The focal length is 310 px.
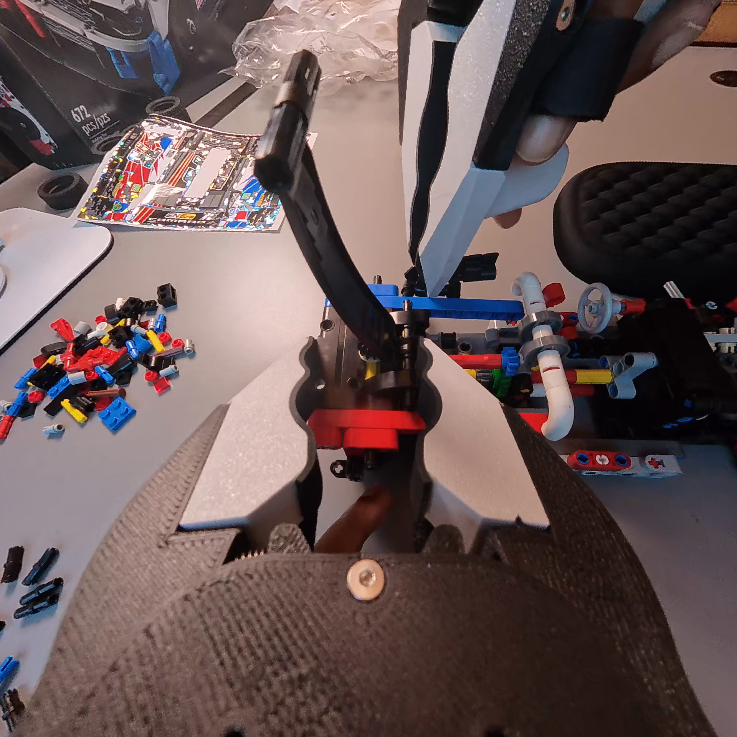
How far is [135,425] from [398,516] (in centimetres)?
16.9

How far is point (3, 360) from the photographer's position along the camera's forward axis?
227mm

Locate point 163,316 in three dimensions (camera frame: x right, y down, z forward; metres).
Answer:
(-0.152, -0.038, 0.229)

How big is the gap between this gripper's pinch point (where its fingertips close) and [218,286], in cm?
15.8

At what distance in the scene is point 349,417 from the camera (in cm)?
13.0

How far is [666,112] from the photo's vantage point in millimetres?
298

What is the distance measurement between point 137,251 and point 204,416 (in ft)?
0.613

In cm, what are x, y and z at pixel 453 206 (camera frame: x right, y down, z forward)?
(3.3, -6.3, 12.0)

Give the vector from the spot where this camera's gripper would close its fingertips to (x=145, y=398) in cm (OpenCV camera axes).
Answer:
(-14.6, 3.4, 4.9)

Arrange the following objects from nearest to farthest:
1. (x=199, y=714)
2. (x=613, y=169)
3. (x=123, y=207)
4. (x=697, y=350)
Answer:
(x=199, y=714)
(x=697, y=350)
(x=613, y=169)
(x=123, y=207)

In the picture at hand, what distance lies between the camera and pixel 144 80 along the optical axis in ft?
1.175

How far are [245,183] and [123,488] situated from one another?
286 millimetres

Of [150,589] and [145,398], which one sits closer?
[150,589]

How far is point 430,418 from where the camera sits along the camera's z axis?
10.4 centimetres

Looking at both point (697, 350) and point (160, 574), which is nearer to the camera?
point (160, 574)

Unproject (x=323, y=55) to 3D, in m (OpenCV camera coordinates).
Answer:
(-0.050, -0.344, 0.340)

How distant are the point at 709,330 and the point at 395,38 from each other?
0.425 m

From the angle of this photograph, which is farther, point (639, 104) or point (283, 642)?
point (639, 104)

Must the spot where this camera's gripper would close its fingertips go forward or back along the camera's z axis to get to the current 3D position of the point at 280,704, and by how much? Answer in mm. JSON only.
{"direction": "back", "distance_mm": 114}

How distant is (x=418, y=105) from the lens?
12.8 centimetres

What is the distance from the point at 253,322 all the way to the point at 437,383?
166 millimetres

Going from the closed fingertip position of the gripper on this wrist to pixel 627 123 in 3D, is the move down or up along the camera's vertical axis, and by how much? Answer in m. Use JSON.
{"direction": "up", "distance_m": 0.220}

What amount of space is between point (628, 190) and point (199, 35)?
1.689 feet

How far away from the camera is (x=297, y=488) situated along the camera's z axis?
0.226 ft

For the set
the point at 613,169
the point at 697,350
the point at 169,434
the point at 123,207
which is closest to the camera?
the point at 697,350

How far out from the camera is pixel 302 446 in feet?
0.258

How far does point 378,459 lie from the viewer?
13.8 centimetres
